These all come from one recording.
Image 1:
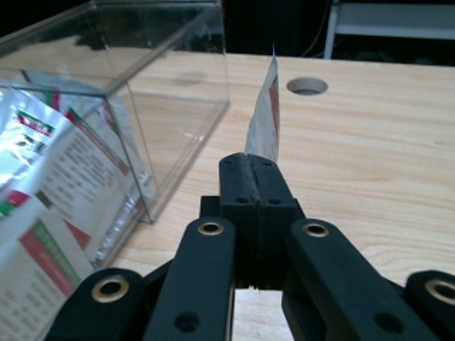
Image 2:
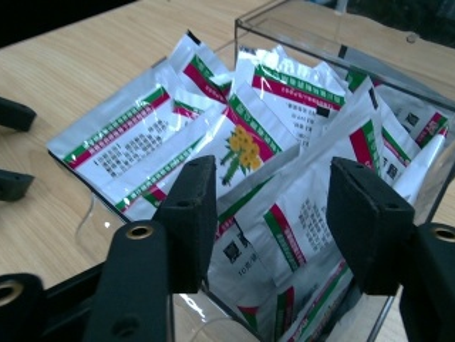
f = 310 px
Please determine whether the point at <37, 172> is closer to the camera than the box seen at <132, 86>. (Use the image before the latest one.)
Yes
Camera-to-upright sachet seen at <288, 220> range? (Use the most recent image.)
Around 4.7 in
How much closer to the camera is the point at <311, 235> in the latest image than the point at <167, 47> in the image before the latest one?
3.4 in
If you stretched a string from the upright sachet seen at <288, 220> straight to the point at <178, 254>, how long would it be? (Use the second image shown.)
Around 2.2 in
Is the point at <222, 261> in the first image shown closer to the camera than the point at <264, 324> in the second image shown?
Yes
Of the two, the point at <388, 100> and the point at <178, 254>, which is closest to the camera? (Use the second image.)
The point at <178, 254>
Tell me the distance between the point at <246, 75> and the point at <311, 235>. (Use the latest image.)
Around 3.4 in
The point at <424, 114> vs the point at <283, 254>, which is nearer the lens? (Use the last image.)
The point at <283, 254>
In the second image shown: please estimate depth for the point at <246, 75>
Around 6.3 in
